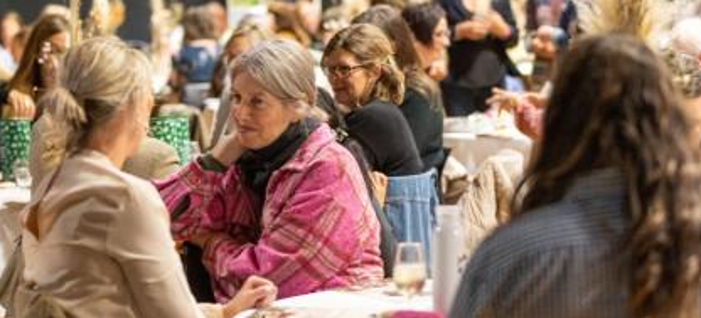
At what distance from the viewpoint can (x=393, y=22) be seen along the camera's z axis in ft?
32.2

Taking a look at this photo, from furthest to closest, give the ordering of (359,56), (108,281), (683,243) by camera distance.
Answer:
(359,56)
(108,281)
(683,243)

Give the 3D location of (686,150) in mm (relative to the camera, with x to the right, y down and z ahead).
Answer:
(538, -13, 4062)

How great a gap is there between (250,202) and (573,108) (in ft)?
8.72

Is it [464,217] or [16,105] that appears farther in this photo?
[16,105]

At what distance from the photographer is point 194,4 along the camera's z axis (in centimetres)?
2483

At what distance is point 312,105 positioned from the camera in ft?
21.7

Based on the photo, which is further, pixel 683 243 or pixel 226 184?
pixel 226 184

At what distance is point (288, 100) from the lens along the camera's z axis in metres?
6.47

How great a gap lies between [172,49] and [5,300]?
1315 cm

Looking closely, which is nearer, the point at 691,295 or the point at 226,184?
the point at 691,295

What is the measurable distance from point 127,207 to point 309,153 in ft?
4.07

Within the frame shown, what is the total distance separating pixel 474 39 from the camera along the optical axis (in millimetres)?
13995

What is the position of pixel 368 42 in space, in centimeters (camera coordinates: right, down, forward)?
(6, -39, 852)

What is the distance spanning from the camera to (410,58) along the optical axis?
9.85 m

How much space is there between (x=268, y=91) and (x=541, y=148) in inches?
92.5

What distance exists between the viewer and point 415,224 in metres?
8.60

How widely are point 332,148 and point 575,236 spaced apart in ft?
8.09

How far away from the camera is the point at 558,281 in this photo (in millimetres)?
4039

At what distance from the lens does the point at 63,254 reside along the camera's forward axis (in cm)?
526

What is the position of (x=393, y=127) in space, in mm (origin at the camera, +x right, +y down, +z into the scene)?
(146, -109, 8599)

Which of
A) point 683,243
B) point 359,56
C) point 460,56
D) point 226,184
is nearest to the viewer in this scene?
point 683,243

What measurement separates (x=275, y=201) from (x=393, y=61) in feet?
8.11
